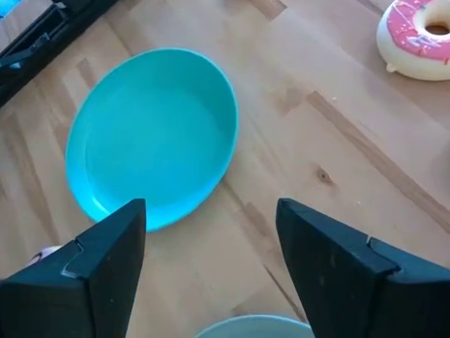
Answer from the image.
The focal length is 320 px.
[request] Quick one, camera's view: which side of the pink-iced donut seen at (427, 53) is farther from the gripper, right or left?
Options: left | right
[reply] right
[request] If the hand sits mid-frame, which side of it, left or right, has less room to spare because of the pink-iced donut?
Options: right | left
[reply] right
